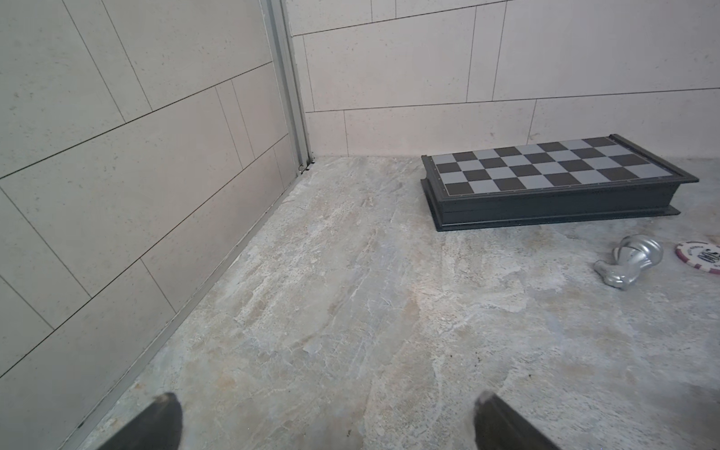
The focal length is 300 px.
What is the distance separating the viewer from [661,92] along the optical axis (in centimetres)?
46.2

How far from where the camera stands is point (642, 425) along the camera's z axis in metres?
0.21

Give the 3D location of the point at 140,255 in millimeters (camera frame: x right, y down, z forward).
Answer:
(-251, 33, 318)

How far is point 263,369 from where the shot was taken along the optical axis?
0.816ft

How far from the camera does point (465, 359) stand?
0.812 feet

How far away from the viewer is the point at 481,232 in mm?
370

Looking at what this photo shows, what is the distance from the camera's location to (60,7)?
240mm

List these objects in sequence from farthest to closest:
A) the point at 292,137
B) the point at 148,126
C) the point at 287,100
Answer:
the point at 292,137, the point at 287,100, the point at 148,126

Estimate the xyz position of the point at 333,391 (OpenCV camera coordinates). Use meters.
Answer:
(-0.022, 0.122, 0.232)

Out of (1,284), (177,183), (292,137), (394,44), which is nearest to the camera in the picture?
(1,284)

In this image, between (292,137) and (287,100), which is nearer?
(287,100)

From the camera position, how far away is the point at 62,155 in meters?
0.24

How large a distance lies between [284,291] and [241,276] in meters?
0.06

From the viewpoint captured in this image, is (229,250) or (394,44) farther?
(394,44)

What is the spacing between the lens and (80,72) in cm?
25.5

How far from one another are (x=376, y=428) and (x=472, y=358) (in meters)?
0.09

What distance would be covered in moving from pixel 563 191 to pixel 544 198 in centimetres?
1.8

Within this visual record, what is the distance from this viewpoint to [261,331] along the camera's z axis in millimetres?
279

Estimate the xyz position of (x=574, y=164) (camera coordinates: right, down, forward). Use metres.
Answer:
(0.253, -0.067, 0.397)

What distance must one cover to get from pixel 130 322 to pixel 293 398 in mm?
221

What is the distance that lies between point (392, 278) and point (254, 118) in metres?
0.35

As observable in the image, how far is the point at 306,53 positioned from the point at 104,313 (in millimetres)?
481

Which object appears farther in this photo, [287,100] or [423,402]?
[287,100]
